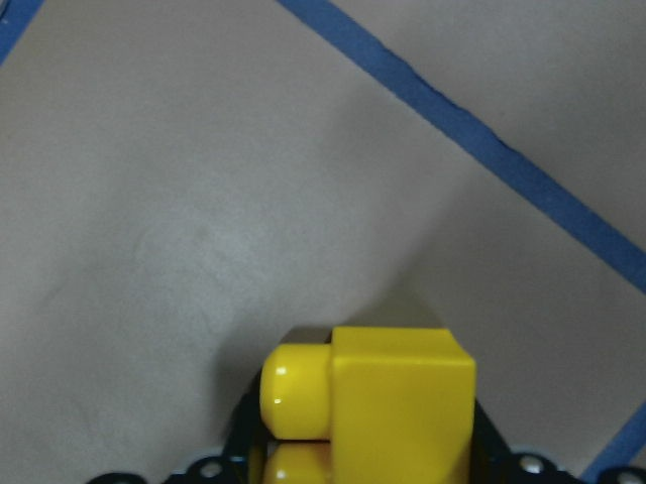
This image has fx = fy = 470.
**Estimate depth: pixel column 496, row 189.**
about 15.9 cm

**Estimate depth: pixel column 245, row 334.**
about 16.4 cm

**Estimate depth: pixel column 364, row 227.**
about 16.0 cm

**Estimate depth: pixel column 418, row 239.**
about 16.0 cm

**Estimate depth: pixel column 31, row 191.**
about 16.0 cm

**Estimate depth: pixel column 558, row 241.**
about 15.9 cm

